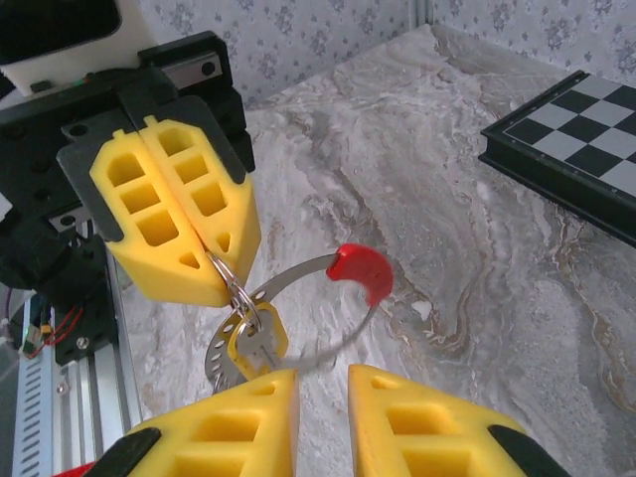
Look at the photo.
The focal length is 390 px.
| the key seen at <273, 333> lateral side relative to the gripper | Left |
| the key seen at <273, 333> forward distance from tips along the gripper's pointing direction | 42mm |
